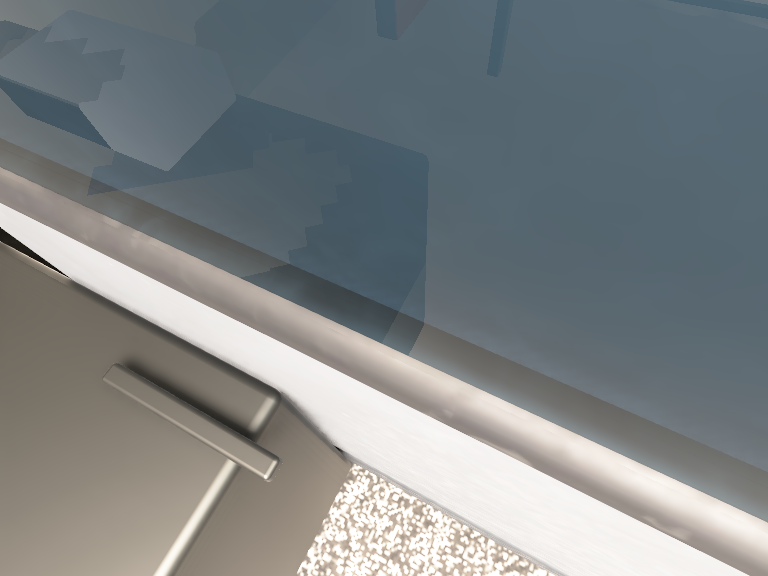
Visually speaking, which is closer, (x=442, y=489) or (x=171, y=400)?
(x=171, y=400)

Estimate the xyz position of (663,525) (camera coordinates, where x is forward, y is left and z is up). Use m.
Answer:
(0.169, -0.107, -0.091)

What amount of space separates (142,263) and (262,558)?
2.930ft

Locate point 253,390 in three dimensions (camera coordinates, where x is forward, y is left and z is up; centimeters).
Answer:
(68.4, 20.2, -15.9)

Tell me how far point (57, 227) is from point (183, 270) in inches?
4.07

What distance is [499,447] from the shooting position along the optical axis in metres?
0.191

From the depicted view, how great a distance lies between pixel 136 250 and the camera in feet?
0.775

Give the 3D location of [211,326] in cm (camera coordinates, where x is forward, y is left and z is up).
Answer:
(49.4, 19.3, -4.3)

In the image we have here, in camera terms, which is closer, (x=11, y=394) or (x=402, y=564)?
(x=11, y=394)

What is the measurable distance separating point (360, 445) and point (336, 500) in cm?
68.5

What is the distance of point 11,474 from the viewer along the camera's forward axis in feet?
2.125

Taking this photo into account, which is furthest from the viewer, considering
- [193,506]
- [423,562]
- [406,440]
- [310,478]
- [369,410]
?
[423,562]

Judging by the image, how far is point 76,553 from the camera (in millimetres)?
592

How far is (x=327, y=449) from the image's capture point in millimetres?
1052

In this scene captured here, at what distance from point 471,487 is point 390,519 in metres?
0.901

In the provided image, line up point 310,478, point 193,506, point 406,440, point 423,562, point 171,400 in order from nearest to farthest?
point 406,440 < point 193,506 < point 171,400 < point 310,478 < point 423,562

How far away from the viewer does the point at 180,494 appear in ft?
2.029

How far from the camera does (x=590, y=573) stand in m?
0.734

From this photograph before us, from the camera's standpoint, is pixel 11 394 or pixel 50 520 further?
pixel 11 394

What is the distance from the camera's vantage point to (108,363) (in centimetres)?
72.3

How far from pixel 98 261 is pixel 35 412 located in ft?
1.219

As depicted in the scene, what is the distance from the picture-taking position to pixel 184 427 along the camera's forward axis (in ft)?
2.080

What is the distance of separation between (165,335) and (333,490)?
0.783 m
